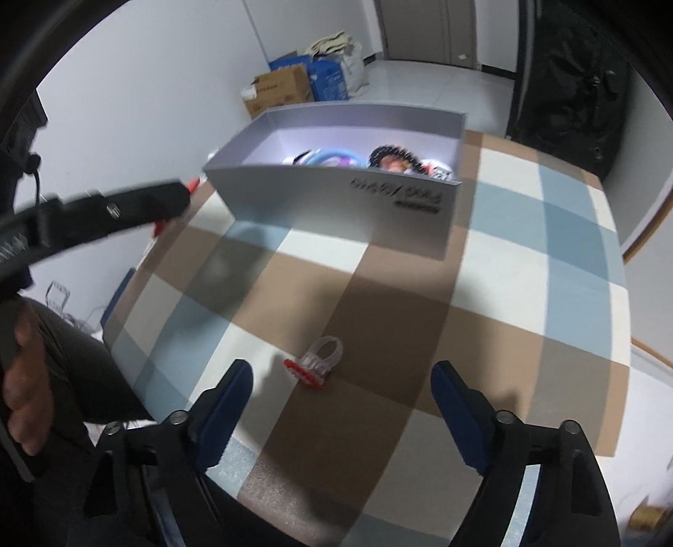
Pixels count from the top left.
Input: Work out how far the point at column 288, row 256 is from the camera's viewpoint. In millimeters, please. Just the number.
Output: 185
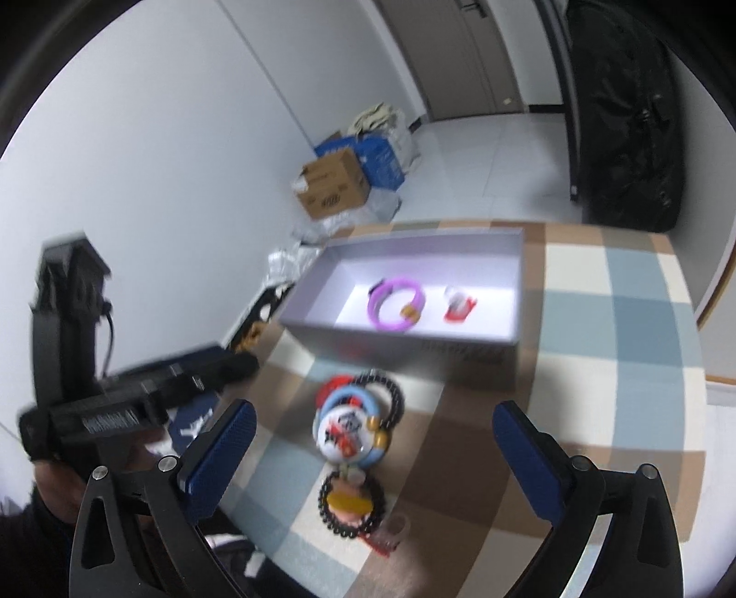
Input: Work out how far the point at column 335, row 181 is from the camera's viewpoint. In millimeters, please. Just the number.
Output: 1041
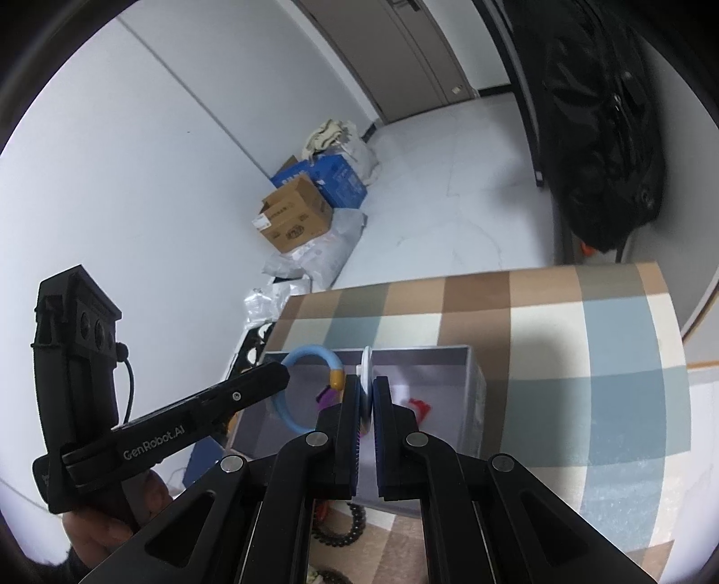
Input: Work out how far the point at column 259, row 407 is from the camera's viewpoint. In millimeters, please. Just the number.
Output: 226
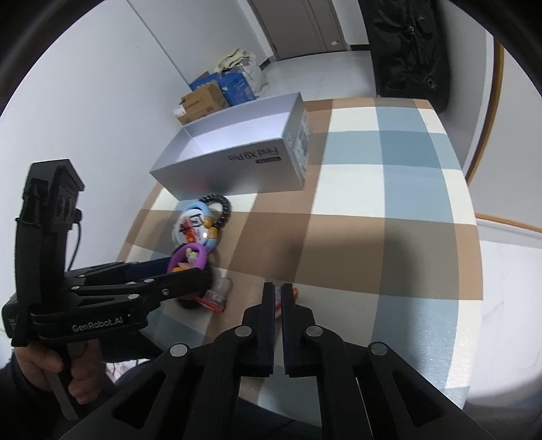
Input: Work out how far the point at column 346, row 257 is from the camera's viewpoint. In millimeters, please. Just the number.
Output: 152
